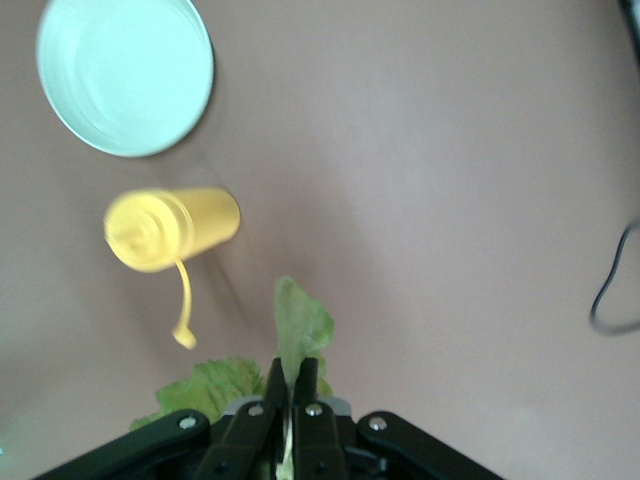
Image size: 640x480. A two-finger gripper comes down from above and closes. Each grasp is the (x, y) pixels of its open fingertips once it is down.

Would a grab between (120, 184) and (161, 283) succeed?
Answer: Yes

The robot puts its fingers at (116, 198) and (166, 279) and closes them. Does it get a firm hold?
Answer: Yes

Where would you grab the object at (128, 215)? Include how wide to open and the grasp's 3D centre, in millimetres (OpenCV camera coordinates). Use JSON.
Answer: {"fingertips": [[146, 177], [175, 278]], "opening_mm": 87, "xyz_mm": [-135, -11, 321]}

